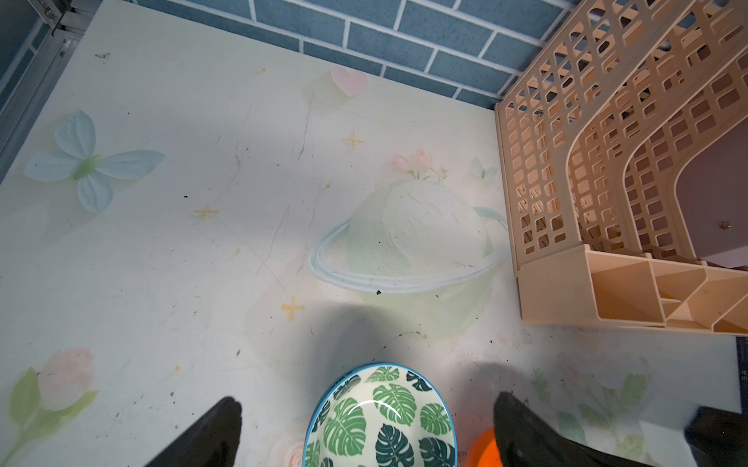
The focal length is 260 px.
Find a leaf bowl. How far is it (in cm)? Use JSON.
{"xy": [380, 422], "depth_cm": 24.4}
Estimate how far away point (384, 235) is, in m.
0.320
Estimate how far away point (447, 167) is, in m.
0.372
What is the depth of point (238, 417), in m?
0.090
